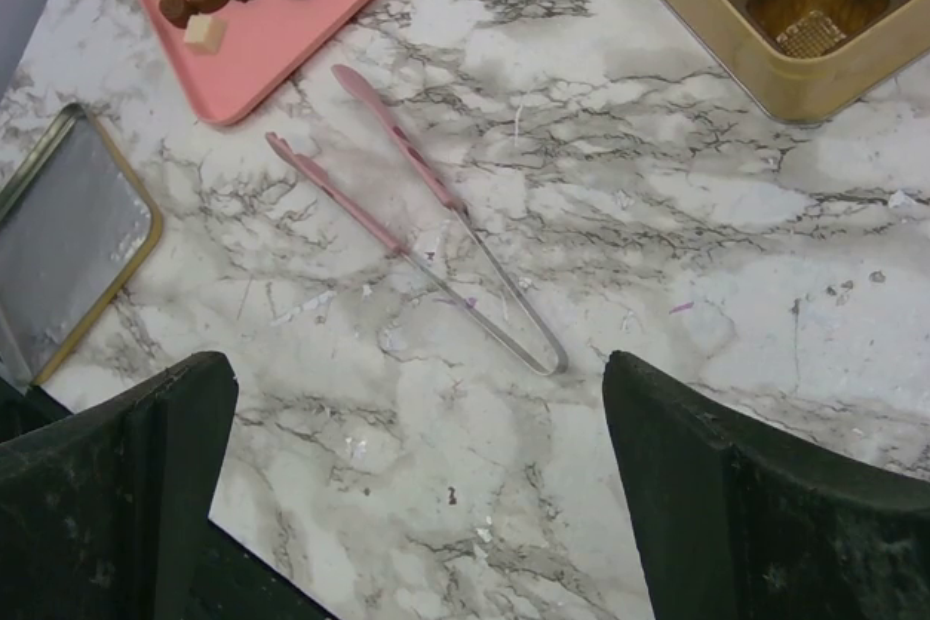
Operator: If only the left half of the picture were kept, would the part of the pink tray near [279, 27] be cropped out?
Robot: No
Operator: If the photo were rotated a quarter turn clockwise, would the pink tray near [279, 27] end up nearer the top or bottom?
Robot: Top
